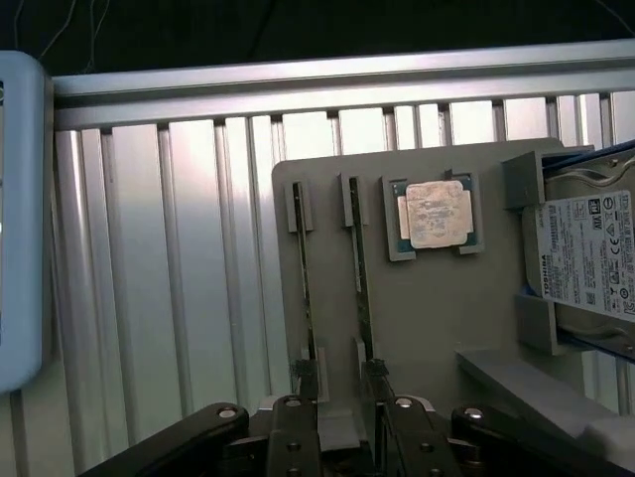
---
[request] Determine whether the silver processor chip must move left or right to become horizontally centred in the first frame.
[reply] Left
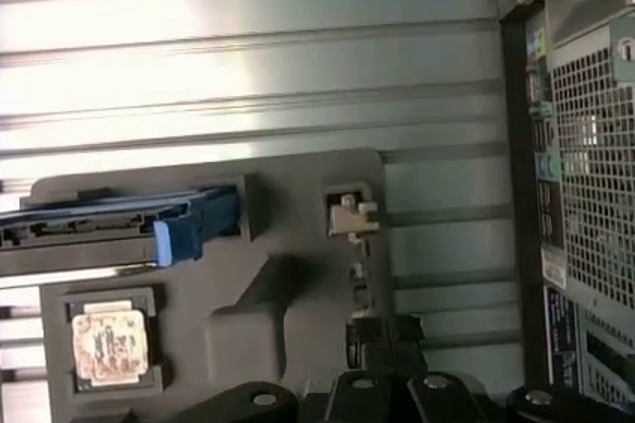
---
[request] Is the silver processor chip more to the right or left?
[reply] Left
